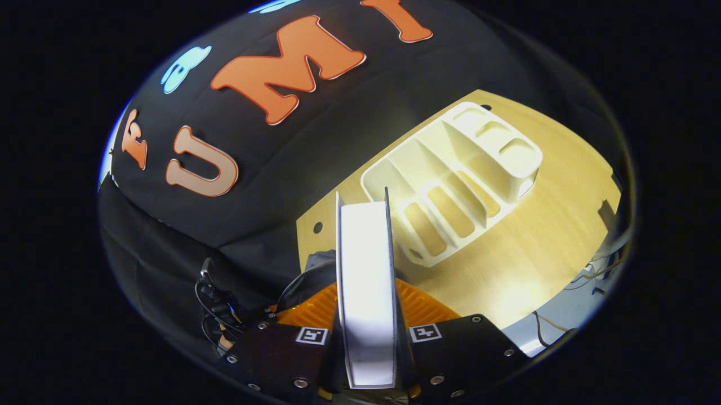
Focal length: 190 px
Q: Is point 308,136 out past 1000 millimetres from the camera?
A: No
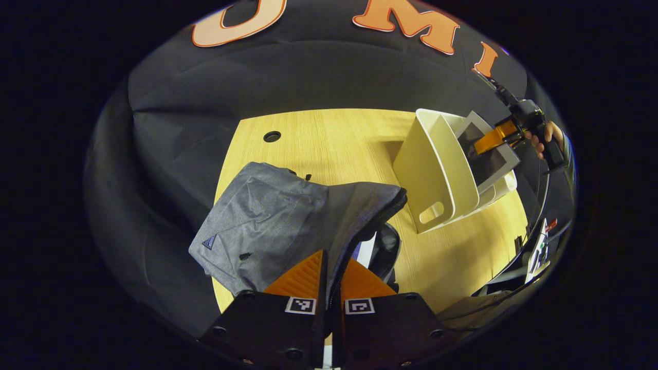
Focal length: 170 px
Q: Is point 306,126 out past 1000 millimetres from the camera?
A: No
